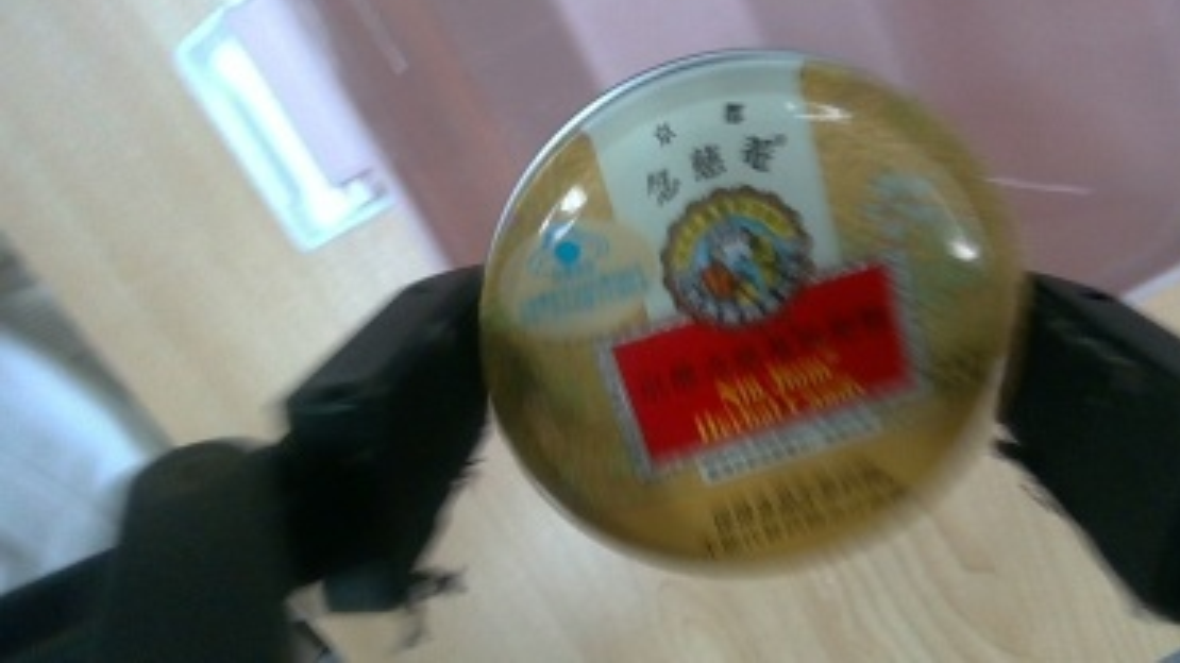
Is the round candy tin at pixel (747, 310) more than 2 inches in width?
yes

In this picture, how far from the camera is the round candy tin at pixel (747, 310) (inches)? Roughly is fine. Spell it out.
three inches

